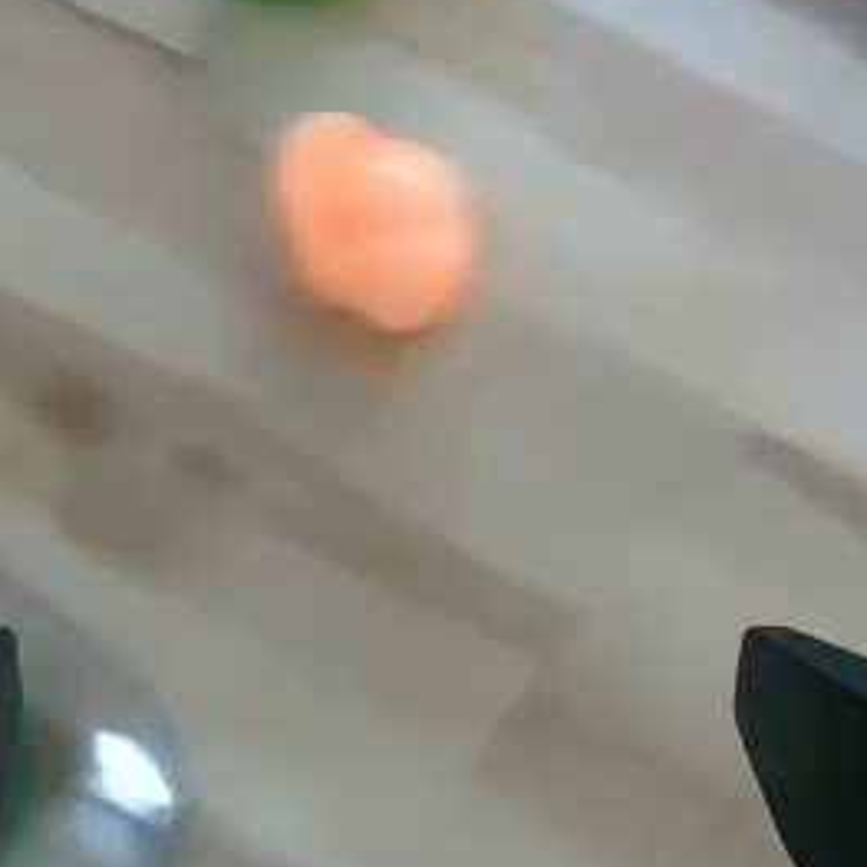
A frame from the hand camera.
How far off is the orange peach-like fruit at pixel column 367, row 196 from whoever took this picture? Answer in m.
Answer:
around 0.282 metres
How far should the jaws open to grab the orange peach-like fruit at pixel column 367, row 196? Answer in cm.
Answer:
around 5.8 centimetres
